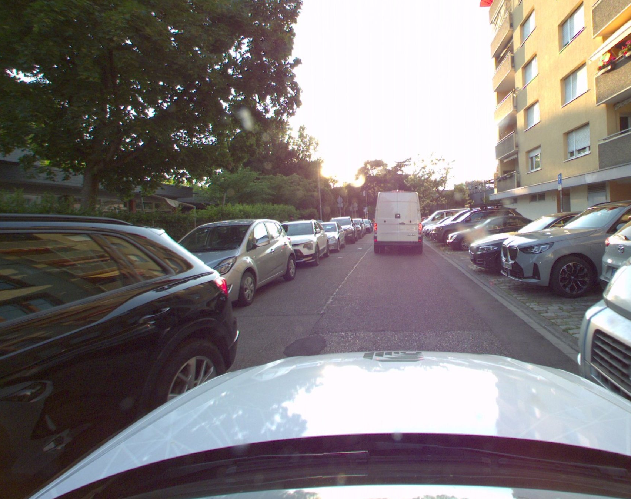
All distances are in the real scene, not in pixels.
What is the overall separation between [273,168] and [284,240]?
127 ft

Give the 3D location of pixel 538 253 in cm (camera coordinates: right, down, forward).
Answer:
(399, 10, 581)

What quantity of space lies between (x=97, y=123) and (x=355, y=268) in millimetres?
7025

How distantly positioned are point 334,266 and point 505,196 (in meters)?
18.1

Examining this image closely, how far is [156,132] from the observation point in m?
10.1

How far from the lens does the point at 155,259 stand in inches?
103

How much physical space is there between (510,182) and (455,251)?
12470 millimetres

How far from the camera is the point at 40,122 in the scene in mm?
11395

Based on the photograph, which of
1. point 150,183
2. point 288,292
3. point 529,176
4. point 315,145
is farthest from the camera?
point 315,145

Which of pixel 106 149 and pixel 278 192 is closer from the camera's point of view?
pixel 106 149

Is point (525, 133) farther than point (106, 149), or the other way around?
point (525, 133)

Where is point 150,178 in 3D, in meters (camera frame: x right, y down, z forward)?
(-5.73, -2.60, 14.20)

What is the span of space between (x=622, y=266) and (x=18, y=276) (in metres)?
4.19

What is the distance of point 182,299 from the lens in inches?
100

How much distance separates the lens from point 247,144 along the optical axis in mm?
14001

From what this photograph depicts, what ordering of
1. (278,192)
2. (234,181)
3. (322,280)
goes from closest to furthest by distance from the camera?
(322,280)
(234,181)
(278,192)

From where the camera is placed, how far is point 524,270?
19.8ft

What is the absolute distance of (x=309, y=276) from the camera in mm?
9799

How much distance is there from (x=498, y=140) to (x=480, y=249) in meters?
22.1

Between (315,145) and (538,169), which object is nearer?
(538,169)

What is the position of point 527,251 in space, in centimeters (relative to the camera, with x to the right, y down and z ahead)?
(394, 7, 607)

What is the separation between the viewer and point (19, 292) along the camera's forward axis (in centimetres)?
287

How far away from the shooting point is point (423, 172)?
58.4m
